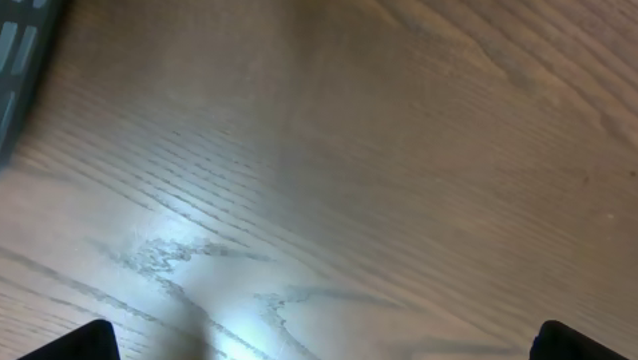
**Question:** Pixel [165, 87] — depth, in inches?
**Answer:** 11.0 in

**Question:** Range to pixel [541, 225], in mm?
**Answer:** 327 mm

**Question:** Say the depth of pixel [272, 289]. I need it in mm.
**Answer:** 314 mm

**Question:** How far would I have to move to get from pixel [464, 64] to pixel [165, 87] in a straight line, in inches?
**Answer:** 7.8 in

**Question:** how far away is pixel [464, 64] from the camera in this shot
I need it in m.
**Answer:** 0.296 m

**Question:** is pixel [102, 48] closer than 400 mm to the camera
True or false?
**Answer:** true

